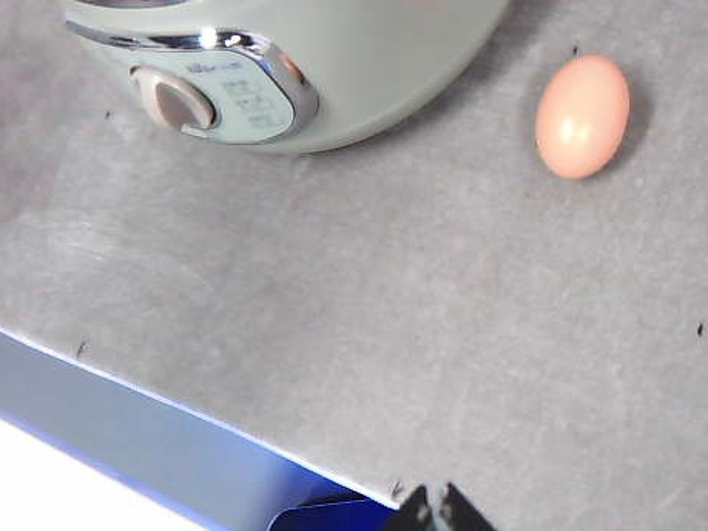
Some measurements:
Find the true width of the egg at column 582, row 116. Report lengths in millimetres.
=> 42 mm.
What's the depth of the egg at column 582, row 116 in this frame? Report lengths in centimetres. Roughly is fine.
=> 32 cm.
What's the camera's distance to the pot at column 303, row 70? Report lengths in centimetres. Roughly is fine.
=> 31 cm.
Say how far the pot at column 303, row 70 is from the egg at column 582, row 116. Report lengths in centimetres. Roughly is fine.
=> 13 cm.
